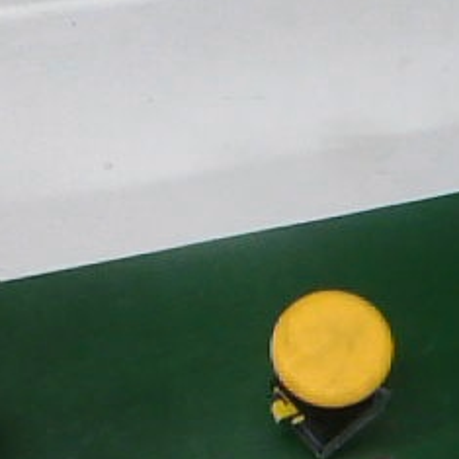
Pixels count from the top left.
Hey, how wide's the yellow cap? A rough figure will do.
4 cm
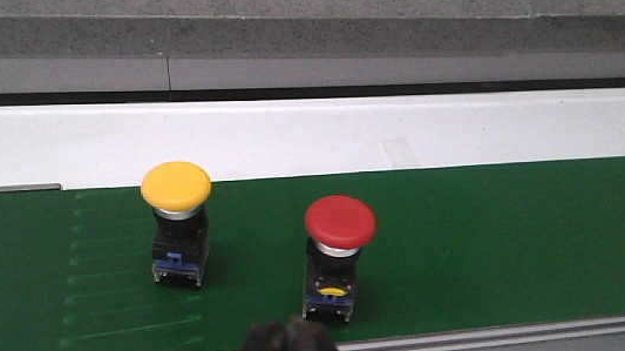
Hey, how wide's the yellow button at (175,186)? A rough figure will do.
4 cm
